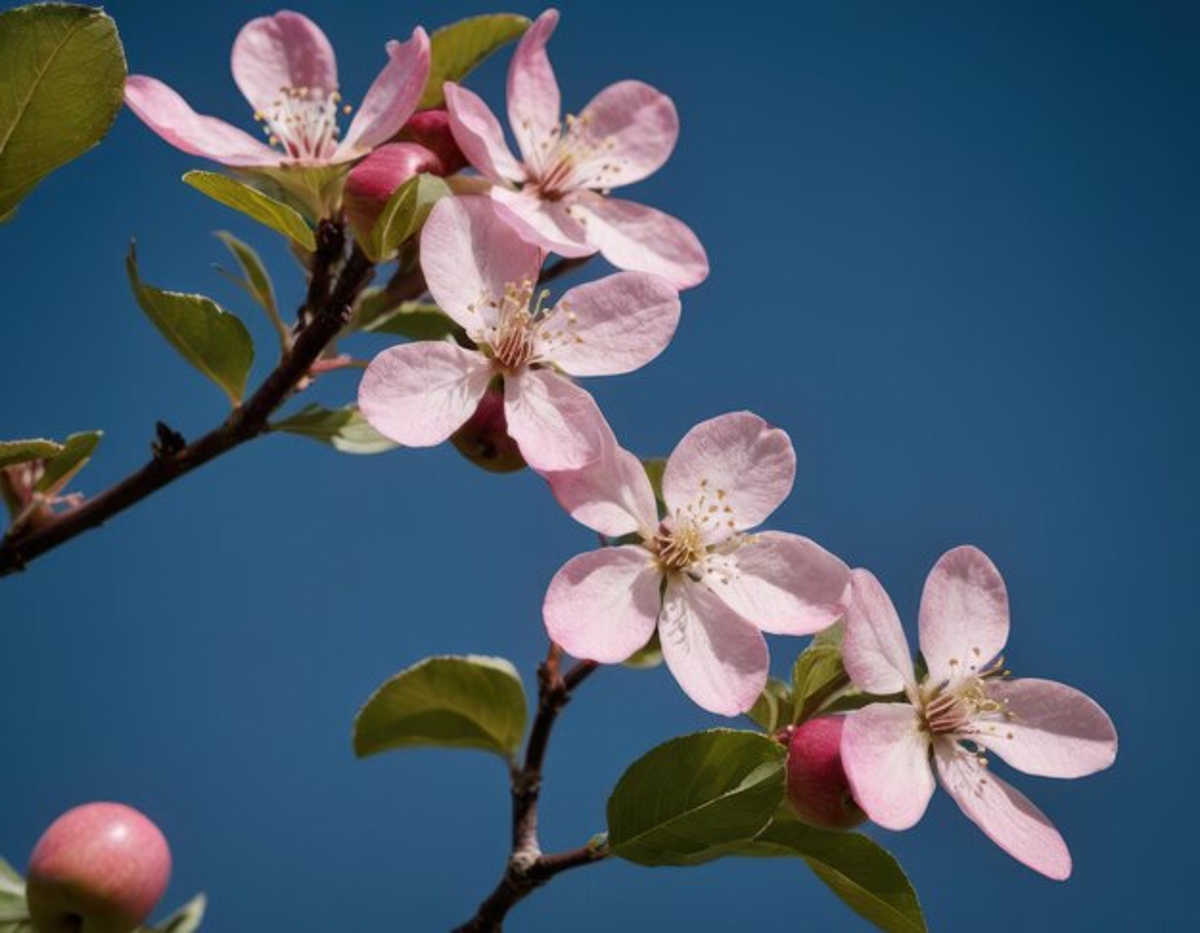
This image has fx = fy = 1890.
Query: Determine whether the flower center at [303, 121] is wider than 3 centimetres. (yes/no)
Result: no
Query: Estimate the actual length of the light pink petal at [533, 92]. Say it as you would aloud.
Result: two centimetres
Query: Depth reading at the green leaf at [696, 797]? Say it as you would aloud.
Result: twenty-two centimetres
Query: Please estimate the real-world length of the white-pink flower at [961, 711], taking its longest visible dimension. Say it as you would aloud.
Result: four centimetres
